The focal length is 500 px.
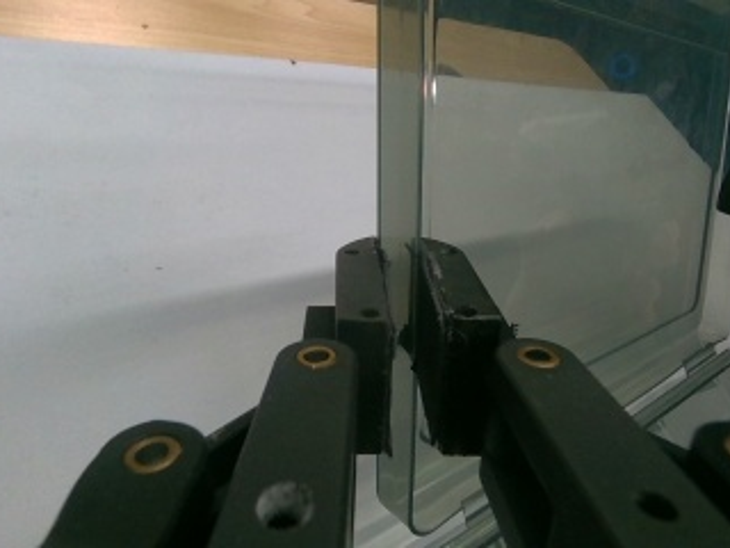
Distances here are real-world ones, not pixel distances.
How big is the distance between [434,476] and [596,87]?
167mm

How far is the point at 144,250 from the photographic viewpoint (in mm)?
155

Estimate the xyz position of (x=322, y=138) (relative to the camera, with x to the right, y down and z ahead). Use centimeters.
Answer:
(-2.0, -6.3, 22.8)

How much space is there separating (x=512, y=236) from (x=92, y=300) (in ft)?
0.461

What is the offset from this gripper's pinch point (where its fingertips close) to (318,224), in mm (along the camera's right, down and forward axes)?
(-24, -27, 83)

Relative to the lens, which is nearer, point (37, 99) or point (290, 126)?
point (37, 99)

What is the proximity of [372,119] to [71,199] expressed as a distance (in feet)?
0.495

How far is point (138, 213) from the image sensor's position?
161mm

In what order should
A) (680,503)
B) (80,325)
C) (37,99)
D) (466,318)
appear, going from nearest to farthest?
(680,503) → (466,318) → (80,325) → (37,99)

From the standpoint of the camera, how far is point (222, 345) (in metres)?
0.151

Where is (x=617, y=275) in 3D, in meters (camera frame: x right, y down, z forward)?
(0.113, 0.000, 0.228)

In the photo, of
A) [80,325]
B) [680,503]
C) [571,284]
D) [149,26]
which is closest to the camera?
[680,503]

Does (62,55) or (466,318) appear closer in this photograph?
(466,318)

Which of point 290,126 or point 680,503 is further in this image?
point 290,126

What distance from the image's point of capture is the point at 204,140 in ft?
0.631

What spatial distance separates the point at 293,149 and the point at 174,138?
0.050 m

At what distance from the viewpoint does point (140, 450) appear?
5.9 centimetres

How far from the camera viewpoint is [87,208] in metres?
0.153

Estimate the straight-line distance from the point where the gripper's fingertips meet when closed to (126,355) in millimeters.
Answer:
77

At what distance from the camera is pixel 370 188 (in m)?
0.224

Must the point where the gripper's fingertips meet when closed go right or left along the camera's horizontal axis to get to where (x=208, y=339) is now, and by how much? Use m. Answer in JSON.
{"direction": "left", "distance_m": 0.053}

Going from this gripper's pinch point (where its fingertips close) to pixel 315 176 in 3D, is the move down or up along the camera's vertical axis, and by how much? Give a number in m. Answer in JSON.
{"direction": "up", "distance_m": 0.049}

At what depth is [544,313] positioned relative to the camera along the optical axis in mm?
192

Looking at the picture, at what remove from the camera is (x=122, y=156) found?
0.559 feet

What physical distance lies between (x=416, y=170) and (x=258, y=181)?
0.105 m

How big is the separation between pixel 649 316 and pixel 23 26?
0.312 m

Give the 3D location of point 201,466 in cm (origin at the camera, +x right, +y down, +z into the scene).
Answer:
(-2.0, 2.3, 5.8)
